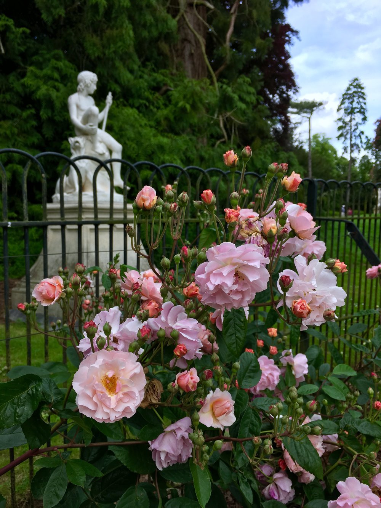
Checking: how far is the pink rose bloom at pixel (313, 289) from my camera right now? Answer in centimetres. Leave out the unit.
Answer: 70.8
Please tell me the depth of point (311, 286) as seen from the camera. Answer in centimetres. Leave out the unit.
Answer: 70.6
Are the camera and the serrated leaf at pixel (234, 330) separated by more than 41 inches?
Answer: Nope
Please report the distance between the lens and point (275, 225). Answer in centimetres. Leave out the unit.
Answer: 72.0
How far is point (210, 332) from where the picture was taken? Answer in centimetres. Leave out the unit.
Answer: 76.4
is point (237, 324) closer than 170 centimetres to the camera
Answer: Yep
